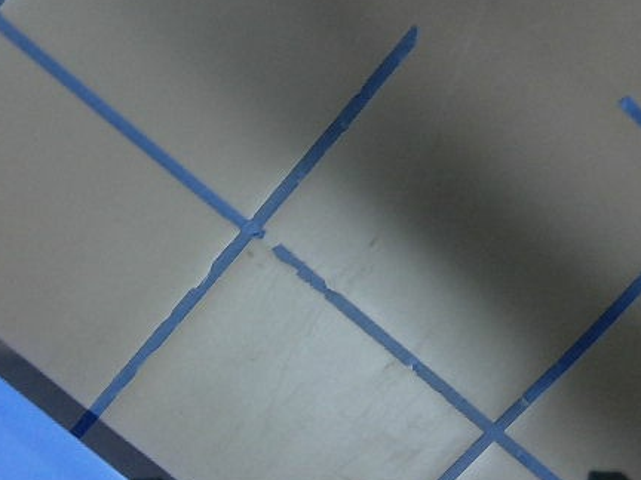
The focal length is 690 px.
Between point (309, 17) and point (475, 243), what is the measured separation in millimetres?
193

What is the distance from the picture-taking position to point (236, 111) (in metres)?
0.477

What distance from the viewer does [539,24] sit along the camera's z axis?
45.8 centimetres

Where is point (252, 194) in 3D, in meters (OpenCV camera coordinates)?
(-0.047, -0.032, 0.488)

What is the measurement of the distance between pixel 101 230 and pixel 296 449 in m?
0.217

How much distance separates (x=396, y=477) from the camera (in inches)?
20.72

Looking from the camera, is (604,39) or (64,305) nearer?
(604,39)

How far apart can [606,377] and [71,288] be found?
39.6cm

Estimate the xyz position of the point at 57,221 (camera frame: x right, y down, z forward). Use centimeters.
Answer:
(-18.9, -1.3, 49.8)

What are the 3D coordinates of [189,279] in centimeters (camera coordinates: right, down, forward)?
(-9.5, 2.9, 50.3)

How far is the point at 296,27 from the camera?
46.4cm

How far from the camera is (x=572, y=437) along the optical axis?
0.518 metres

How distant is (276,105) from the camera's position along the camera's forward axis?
18.71 inches

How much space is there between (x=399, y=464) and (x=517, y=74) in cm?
29.6

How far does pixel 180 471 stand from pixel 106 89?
289mm

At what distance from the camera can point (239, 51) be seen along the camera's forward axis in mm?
469

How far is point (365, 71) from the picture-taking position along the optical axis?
468 millimetres

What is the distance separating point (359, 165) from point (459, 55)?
99mm

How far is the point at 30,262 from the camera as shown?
506 mm

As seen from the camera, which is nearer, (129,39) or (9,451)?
(129,39)

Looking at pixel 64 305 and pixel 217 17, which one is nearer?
pixel 217 17
